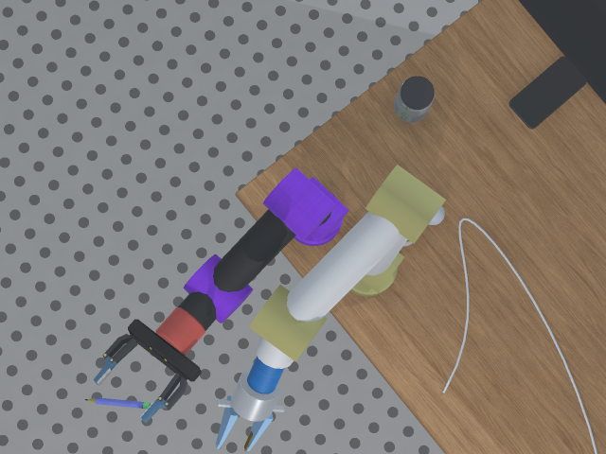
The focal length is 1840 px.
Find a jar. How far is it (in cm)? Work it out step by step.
Location: (414, 99)
Edge pixels: (399, 91), (429, 106)
Apparent span = sqrt((429 - 399)^2 + (106 - 91)^2) = 34 px
Actual span ≈ 6.2 cm
Distance = focal length * actual span / apparent span = 1840 * 6.2 / 34 = 335.5 cm
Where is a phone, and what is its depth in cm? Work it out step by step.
Location: (547, 92)
Edge pixels: (519, 116), (575, 68)
Apparent span = sqrt((575 - 519)^2 + (116 - 68)^2) = 74 px
Actual span ≈ 14.4 cm
Distance = focal length * actual span / apparent span = 1840 * 14.4 / 74 = 358.1 cm
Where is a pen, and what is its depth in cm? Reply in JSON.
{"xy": [119, 403], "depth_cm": 307.1}
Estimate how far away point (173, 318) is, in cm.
309.6
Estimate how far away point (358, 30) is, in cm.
440.2
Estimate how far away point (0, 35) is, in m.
4.359
